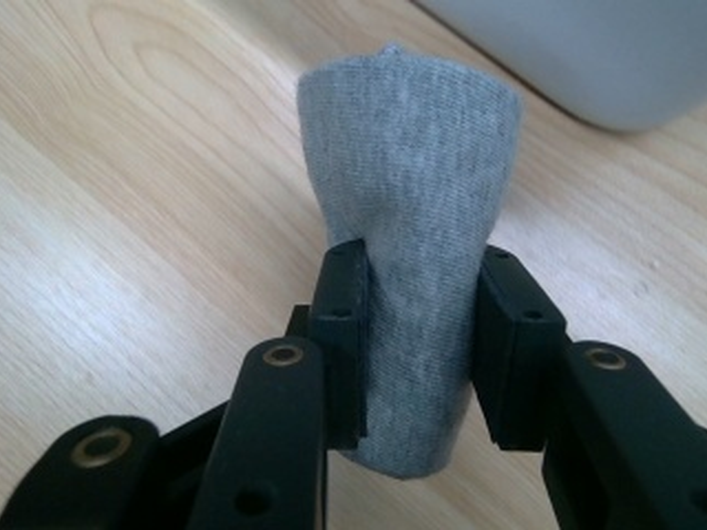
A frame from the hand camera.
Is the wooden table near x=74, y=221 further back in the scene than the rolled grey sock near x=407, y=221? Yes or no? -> yes
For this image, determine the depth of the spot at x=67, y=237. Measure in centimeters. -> 15.0 centimeters
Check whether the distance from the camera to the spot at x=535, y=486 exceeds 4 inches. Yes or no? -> yes
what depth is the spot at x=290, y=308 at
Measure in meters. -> 0.147 meters
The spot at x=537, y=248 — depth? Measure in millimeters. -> 150 millimeters
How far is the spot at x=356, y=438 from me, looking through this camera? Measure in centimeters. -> 7.8 centimeters
